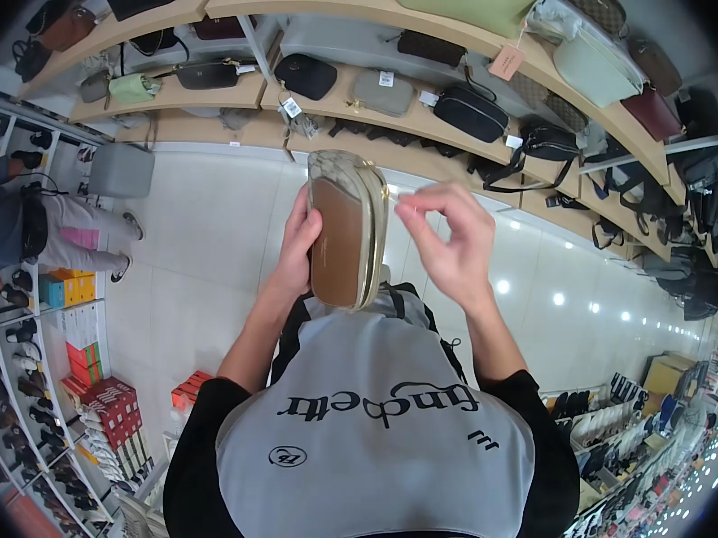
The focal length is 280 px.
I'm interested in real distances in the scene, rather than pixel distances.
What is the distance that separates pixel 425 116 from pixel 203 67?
2.365 ft

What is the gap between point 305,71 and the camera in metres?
0.672

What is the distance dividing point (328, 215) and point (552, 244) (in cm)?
206.3

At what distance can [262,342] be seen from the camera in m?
0.380

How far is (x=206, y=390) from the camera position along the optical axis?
1.119 feet

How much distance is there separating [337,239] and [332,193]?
5.1 cm

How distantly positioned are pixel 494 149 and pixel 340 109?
50.9cm

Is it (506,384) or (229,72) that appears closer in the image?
(506,384)

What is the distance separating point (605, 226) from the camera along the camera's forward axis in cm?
122.5

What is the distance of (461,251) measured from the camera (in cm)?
25.9

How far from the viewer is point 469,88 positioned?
66.5 cm

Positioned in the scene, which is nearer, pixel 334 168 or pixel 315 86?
pixel 334 168

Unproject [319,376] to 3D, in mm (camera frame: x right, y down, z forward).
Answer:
(-44, 123, 296)

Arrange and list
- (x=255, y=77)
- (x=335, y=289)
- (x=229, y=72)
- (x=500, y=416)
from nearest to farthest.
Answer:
(x=500, y=416) < (x=335, y=289) < (x=229, y=72) < (x=255, y=77)

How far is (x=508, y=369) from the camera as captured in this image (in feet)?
1.116

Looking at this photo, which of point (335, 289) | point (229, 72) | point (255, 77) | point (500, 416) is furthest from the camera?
point (255, 77)

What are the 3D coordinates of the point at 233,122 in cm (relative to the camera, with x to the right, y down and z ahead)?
(-56.1, -65.9, 102.3)

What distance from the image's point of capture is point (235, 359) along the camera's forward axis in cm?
36.8

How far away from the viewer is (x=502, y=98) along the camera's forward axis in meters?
0.682

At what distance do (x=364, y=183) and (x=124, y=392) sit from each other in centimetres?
216.8

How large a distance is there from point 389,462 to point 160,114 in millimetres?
1731

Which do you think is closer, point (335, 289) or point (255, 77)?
point (335, 289)

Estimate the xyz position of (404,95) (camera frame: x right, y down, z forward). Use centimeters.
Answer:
(13.9, -52.2, 70.3)
